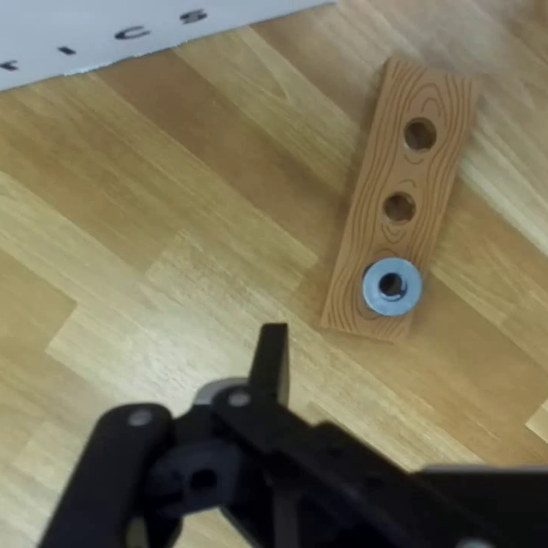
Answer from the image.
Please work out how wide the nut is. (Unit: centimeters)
Probably around 2.6 centimeters.

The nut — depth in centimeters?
Close to 24.1 centimeters.

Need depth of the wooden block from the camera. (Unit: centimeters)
Roughly 23.4 centimeters from the viewpoint.

